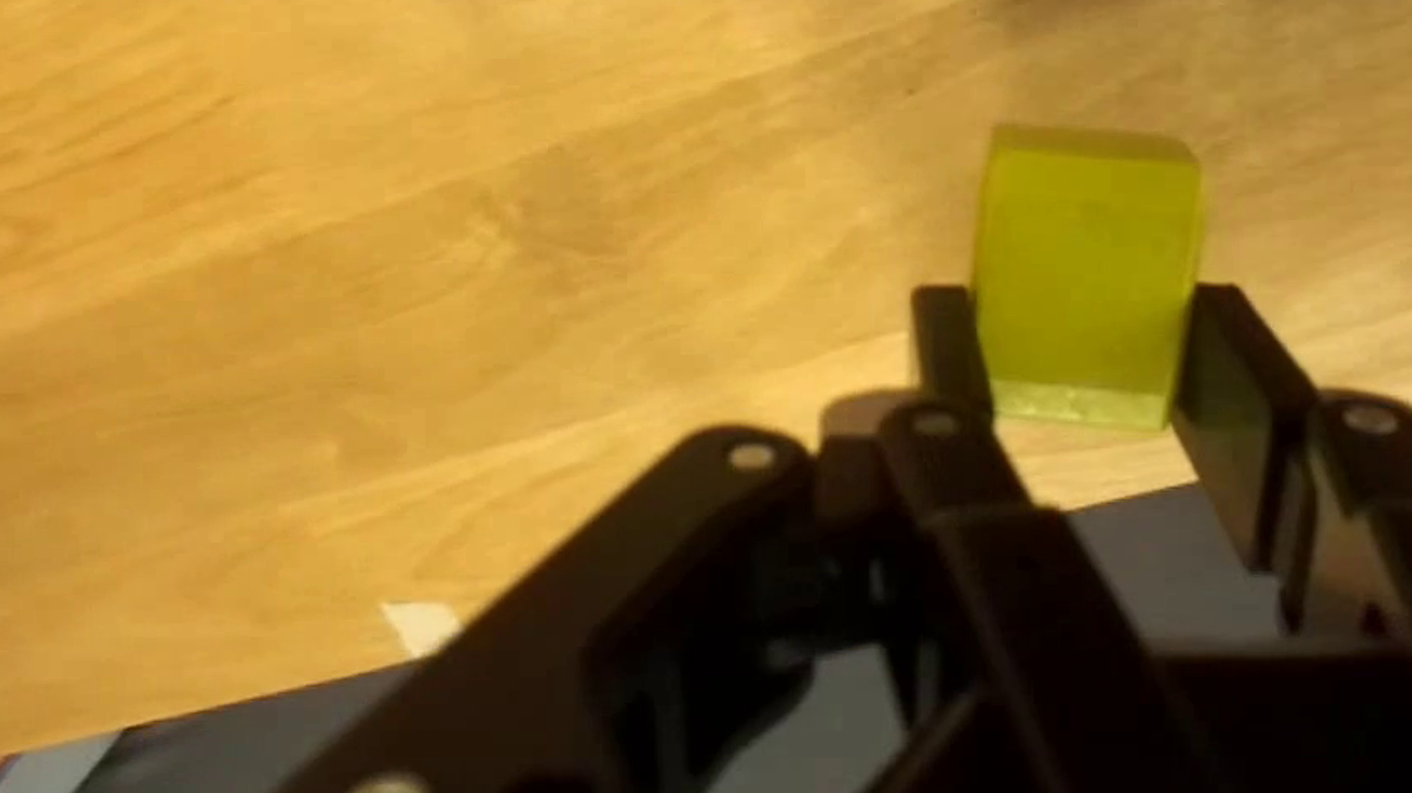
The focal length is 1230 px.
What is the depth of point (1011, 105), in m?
0.273
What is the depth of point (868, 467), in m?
0.126
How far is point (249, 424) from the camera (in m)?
0.347
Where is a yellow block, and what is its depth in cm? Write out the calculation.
Location: (1088, 267)
Endpoints: (974, 268), (1192, 287)
Span in the image = sqrt((1192 - 974)**2 + (287 - 268)**2) = 219 px
True span ~ 2.8 cm
Depth = focal length * true span / span in the image = 1230 * 2.8 / 219 = 15.7 cm
